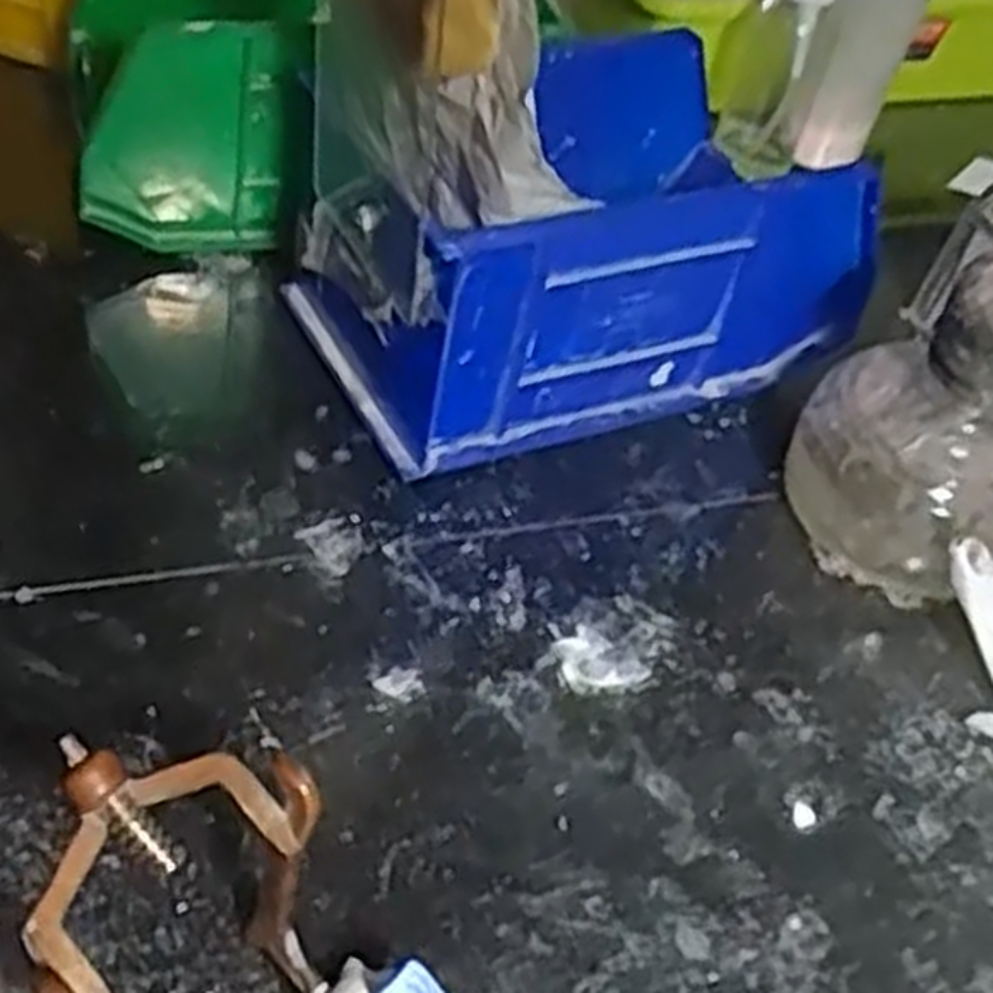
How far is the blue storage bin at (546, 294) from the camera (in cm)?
42.5
